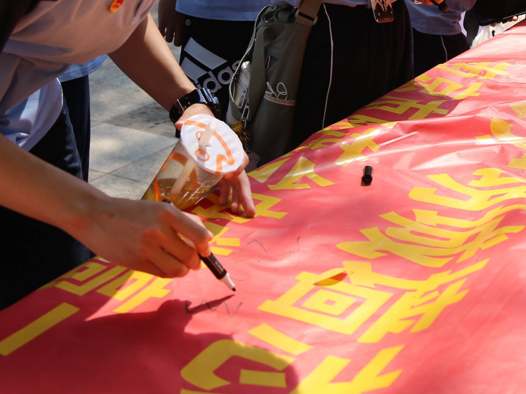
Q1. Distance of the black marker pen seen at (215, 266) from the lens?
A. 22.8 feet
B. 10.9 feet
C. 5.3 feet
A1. C. 5.3 feet

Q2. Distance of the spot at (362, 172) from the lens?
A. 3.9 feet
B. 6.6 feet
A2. B. 6.6 feet

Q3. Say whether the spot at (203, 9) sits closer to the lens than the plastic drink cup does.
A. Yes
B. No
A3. B. No

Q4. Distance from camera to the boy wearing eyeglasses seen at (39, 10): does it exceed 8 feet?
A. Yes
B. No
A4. B. No

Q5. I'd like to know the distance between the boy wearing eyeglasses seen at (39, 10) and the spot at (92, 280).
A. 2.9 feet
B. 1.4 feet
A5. B. 1.4 feet

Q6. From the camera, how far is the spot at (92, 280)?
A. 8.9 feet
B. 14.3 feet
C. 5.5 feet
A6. C. 5.5 feet

